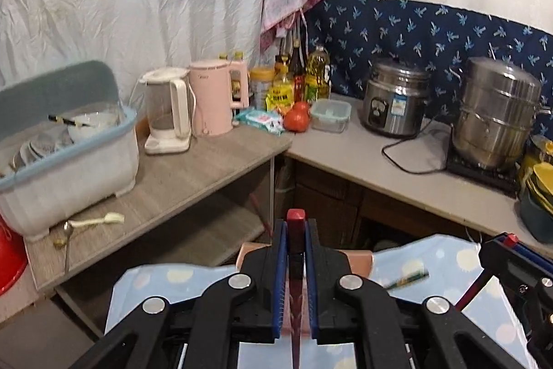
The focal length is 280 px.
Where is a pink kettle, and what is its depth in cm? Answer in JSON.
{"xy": [210, 78], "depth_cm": 80.4}
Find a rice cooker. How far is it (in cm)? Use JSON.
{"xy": [398, 88], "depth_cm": 91.5}
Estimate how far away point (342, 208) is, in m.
1.01
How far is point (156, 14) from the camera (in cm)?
71.3
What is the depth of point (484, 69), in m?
0.66
